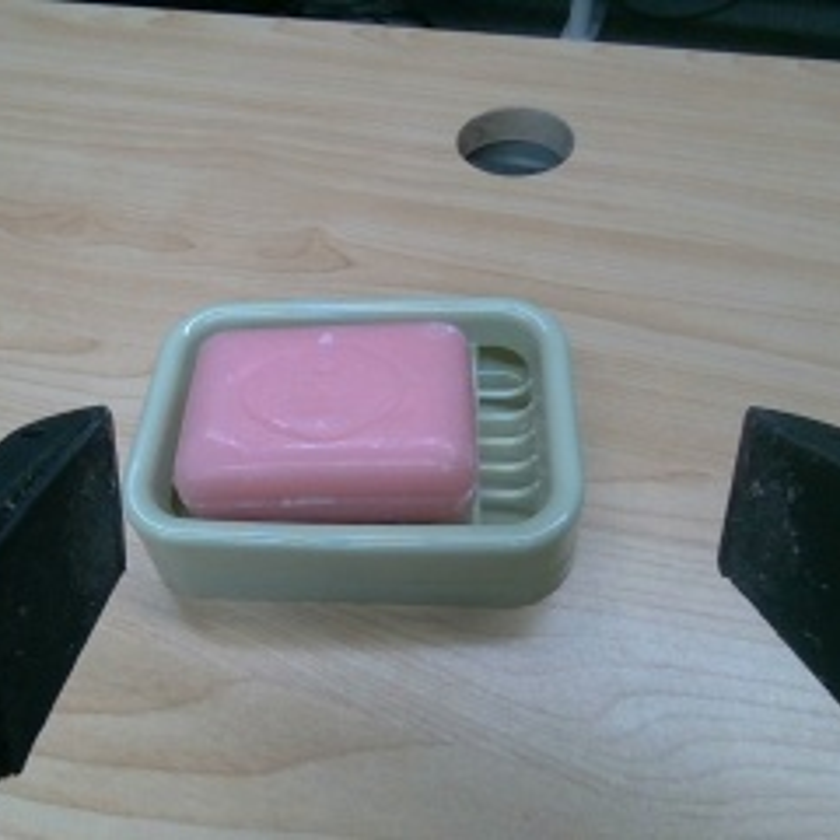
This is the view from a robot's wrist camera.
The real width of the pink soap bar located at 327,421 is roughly 8 cm.
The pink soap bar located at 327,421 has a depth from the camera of 20 cm.
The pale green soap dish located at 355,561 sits 19 cm from the camera.
